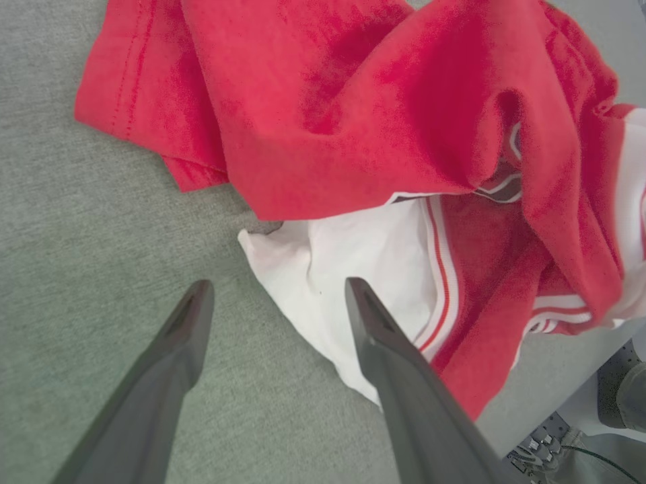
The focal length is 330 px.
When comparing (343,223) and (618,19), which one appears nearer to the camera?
(343,223)

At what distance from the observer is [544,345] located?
0.804 ft

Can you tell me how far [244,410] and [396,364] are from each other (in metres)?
0.10

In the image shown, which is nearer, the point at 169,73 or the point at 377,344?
the point at 377,344

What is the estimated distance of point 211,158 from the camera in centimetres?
14.0

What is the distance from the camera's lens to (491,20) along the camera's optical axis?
125mm

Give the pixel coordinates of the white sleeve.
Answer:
(340, 269)

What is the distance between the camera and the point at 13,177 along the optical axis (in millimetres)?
114

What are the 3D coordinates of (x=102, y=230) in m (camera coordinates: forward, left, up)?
(0.125, 0.090, 0.005)

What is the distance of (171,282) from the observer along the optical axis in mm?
136

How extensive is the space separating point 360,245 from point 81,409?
137mm

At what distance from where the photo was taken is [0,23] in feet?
0.38

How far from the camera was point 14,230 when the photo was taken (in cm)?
11.2

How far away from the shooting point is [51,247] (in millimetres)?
117

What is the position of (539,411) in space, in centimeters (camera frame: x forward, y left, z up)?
(24.0, -14.7, -11.6)

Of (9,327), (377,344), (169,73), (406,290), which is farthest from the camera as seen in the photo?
(406,290)

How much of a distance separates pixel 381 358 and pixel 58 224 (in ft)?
0.42

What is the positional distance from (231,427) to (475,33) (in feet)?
0.63
